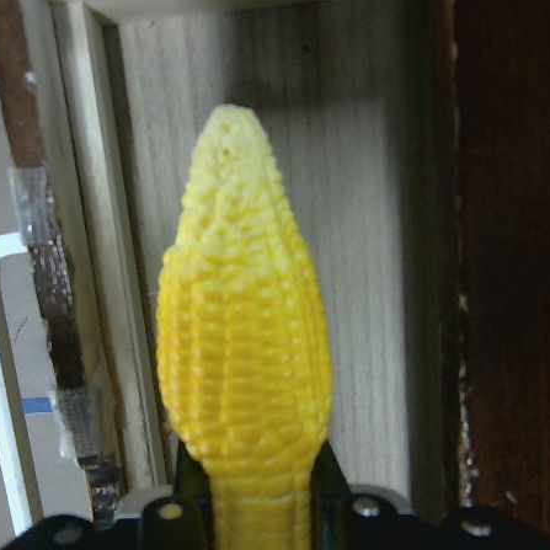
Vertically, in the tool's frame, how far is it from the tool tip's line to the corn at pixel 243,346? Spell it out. up four centimetres
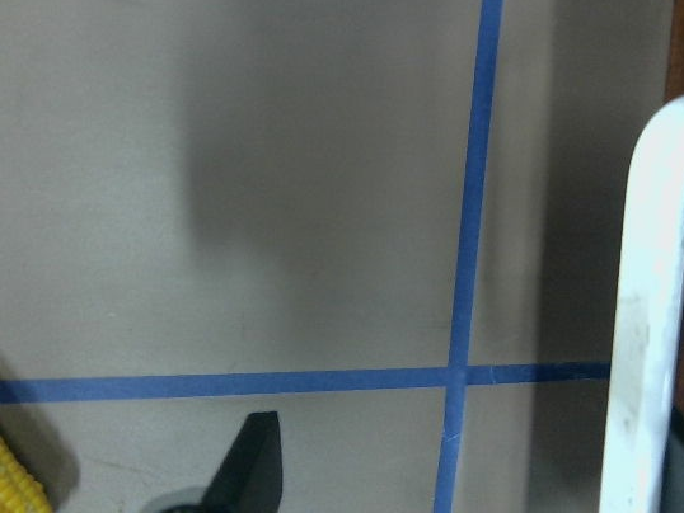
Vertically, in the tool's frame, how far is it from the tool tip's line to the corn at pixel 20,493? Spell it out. down five centimetres
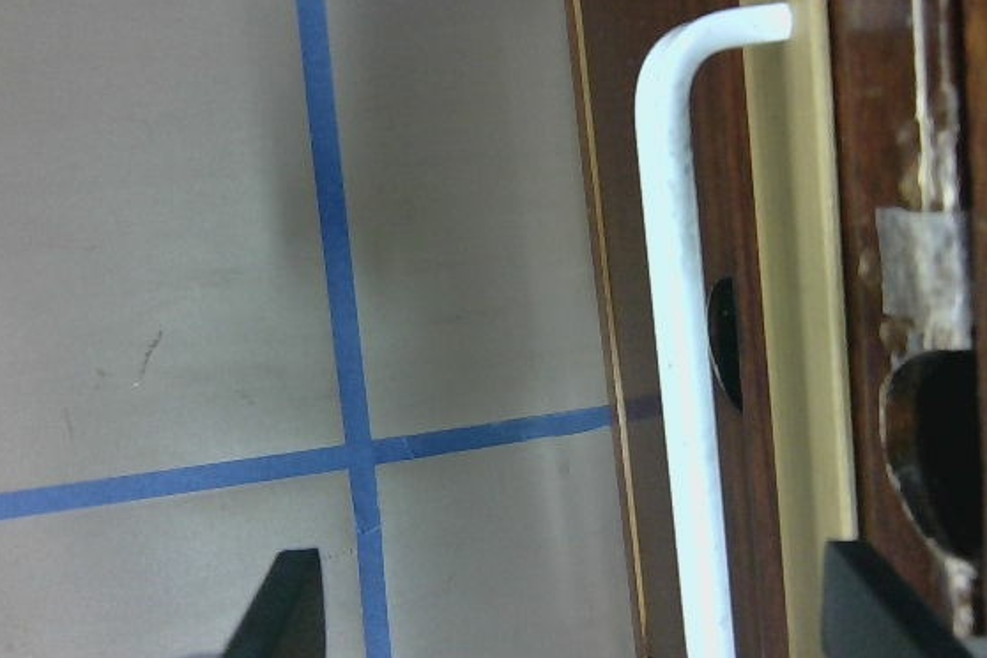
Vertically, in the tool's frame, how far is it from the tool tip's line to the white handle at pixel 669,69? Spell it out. up ten centimetres
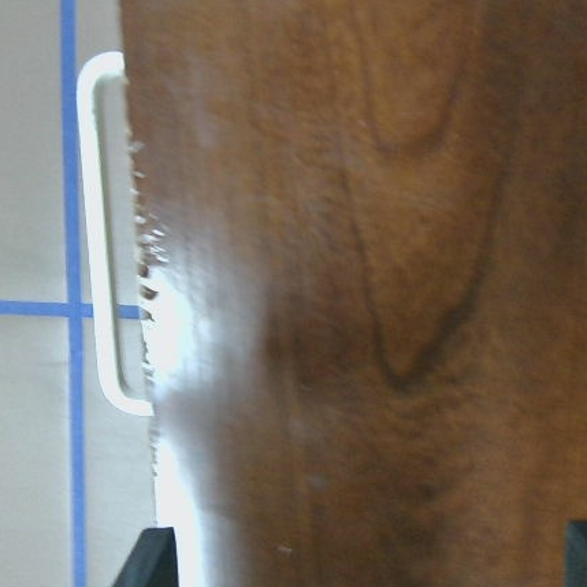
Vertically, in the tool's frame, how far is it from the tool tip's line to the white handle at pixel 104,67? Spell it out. up fifteen centimetres
